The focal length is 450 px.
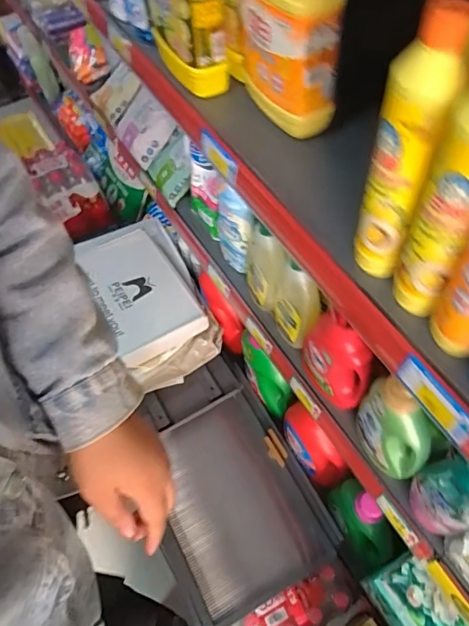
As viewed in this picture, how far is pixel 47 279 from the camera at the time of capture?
37.1cm

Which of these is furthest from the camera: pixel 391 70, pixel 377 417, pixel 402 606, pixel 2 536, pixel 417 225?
pixel 402 606

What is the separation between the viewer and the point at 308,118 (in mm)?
570

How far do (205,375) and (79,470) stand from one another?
0.772 m

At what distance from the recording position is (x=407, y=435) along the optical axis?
0.588 m

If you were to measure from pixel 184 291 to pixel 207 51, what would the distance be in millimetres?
649

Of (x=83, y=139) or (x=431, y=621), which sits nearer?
(x=431, y=621)

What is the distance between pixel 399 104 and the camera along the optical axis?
0.328 meters

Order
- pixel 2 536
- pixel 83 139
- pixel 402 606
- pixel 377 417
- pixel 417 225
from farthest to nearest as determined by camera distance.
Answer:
1. pixel 83 139
2. pixel 402 606
3. pixel 377 417
4. pixel 417 225
5. pixel 2 536

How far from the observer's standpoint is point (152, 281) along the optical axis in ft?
3.983

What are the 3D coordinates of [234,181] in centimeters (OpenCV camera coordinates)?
(0.6, -16.9, 61.2)

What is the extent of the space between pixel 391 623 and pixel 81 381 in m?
0.833

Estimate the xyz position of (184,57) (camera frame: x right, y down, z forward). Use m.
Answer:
(-0.058, -0.334, 0.638)

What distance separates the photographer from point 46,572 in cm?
29.2

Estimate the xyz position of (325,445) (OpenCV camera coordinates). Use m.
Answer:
(0.195, 0.278, 0.897)

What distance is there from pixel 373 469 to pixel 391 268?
1.366ft

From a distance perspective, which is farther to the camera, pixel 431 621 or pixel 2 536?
pixel 431 621

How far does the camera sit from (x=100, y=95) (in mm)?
1332

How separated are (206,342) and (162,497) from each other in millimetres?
765

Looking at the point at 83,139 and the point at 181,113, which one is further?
the point at 83,139

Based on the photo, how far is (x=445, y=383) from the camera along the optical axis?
389mm

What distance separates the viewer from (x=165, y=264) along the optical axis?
125.1 centimetres

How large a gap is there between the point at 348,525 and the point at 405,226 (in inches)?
27.64
